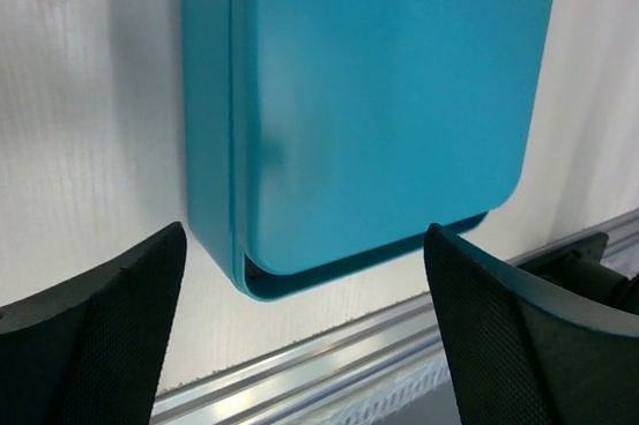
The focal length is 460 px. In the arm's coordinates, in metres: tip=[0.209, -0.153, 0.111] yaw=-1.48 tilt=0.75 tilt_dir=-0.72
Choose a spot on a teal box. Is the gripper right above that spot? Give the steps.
Teal box: pixel (363, 34)
Where the gripper would land: (253, 196)
Gap right in the picture ≈ 0.048 m
Gap up in the picture ≈ 0.059 m
Picture right, in the arm's axes = (cos(yaw), sin(yaw)) = (cos(-1.48), sin(-1.48)) = (0.091, -0.996)
Picture up, in the arm's axes = (-sin(yaw), cos(yaw)) = (0.996, 0.091)
Move = gap right · picture right + gap up · picture up = 0.048 · (0.091, -0.996) + 0.059 · (0.996, 0.091) = (0.063, -0.042) m
Target = tip + move = (0.209, -0.153) + (0.063, -0.042) = (0.272, -0.195) m
Length of the move = √(0.063² + (-0.042)²) = 0.076 m
Lined up (within 0.02 m)? 0.076 ≥ 0.02, so no
